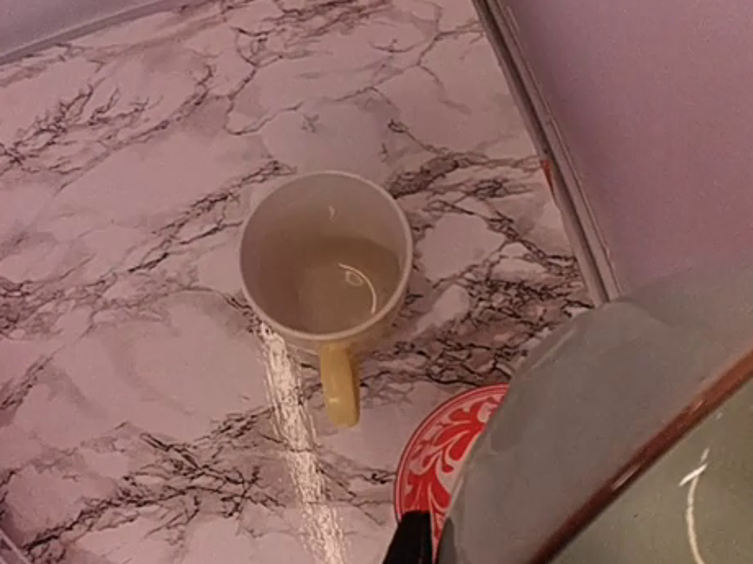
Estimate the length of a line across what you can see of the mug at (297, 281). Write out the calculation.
Real span ≈ 7.5 cm
Edge pixels: (240, 260), (393, 317)
Apparent span = √((393 - 240)² + (317 - 260)²) = 163 px
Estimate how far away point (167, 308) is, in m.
0.331
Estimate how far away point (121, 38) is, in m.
0.396
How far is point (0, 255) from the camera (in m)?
0.327
